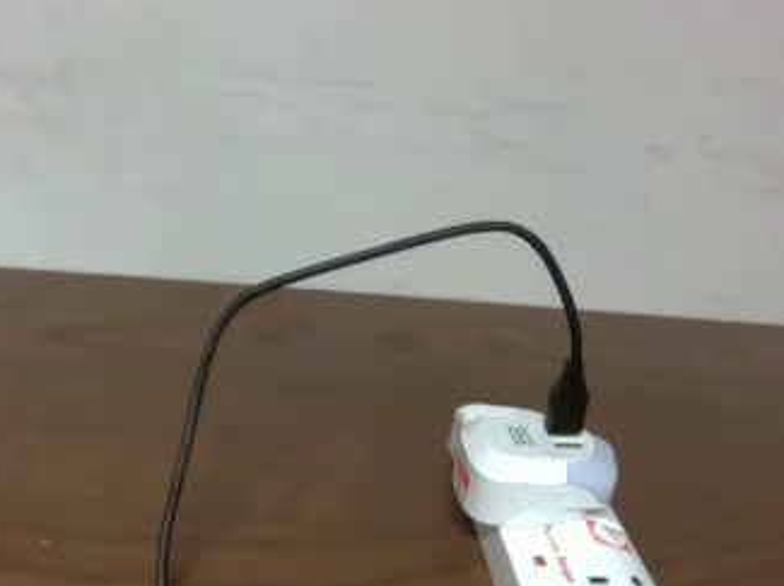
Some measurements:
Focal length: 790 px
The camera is 9.5 inches above the tabletop.
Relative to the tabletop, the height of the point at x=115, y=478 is 0.0 inches.
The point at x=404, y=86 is 6.1 inches above the tabletop.
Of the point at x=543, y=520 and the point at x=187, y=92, the point at x=187, y=92 is higher.
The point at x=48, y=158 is 3.3 inches above the tabletop.
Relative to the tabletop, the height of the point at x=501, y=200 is 3.2 inches.
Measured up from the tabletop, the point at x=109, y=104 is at 4.9 inches.
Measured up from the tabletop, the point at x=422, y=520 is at 0.0 inches.
